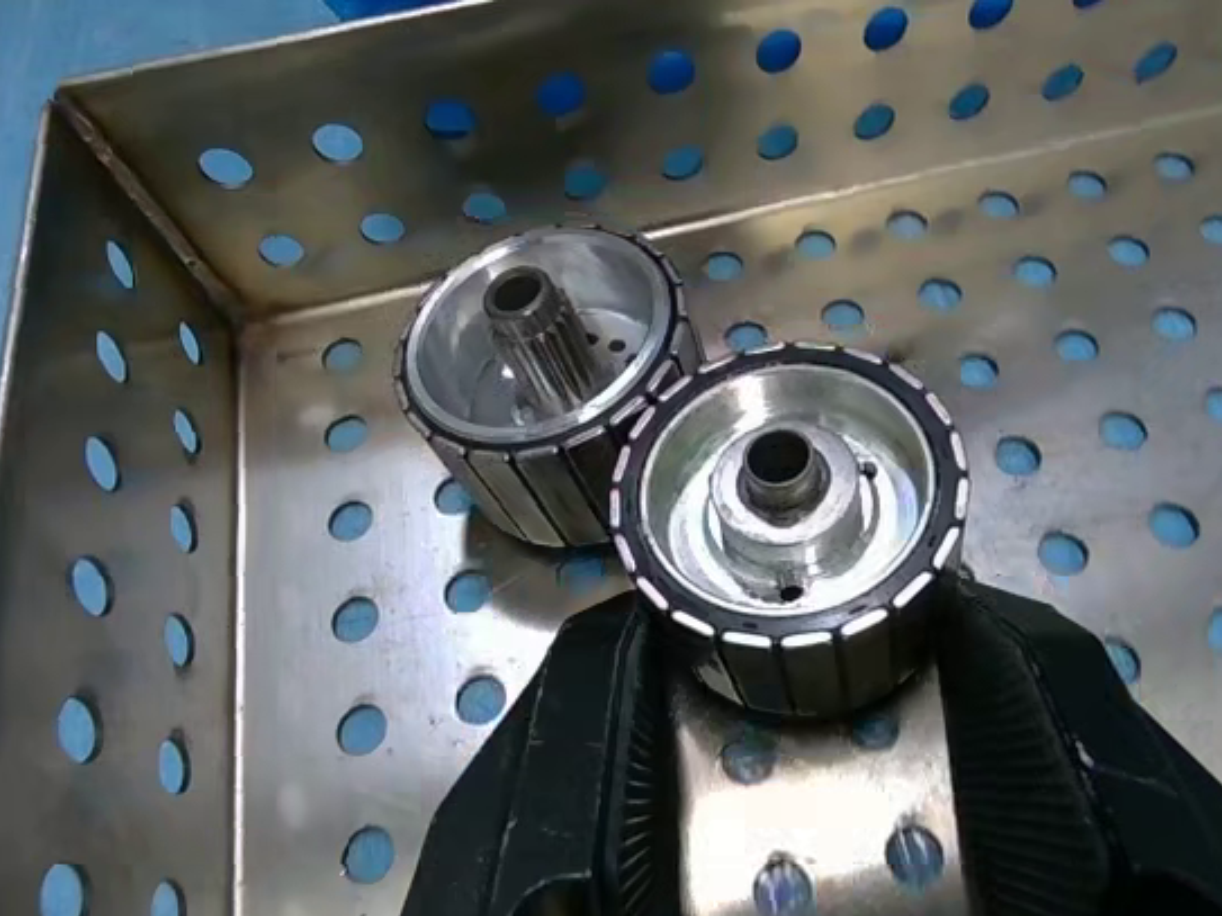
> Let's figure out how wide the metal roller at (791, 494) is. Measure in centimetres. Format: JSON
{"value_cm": 3.7}
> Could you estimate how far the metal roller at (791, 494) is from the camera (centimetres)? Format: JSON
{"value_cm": 9.0}
